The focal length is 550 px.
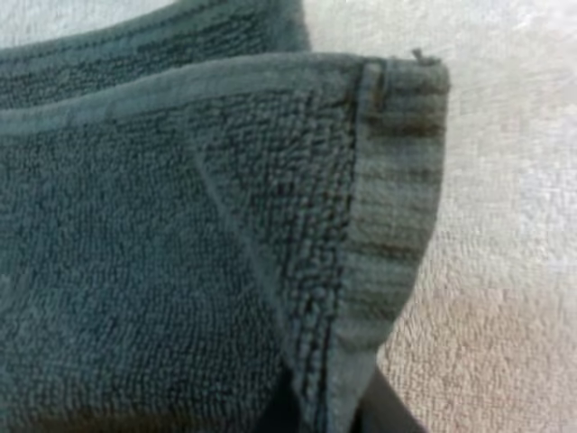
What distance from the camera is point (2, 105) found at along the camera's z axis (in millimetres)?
168

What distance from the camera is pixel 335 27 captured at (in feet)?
0.65

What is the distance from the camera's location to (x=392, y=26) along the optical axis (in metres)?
0.20

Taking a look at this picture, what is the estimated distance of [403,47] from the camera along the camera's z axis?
0.20 m

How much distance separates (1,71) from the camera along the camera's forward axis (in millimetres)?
169
